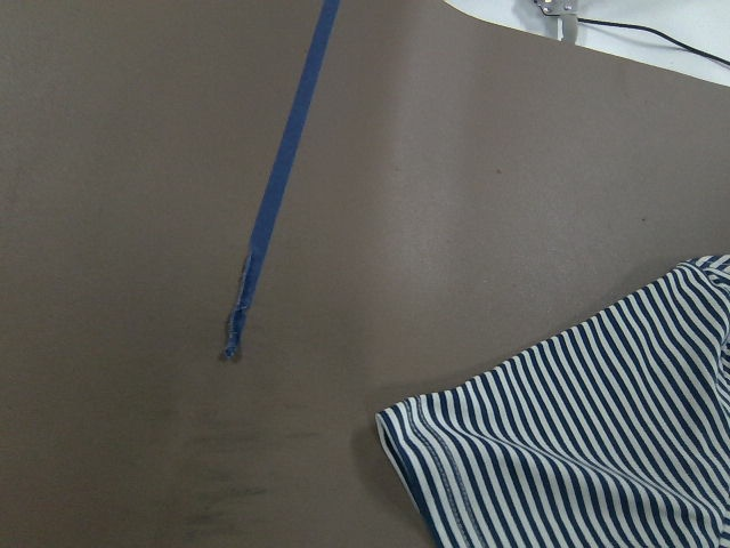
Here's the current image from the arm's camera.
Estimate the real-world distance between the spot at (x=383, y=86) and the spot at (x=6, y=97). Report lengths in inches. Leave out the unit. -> 8.3
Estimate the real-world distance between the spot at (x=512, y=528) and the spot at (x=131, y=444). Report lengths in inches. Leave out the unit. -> 6.8
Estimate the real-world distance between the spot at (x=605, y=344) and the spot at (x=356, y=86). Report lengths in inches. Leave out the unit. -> 8.0
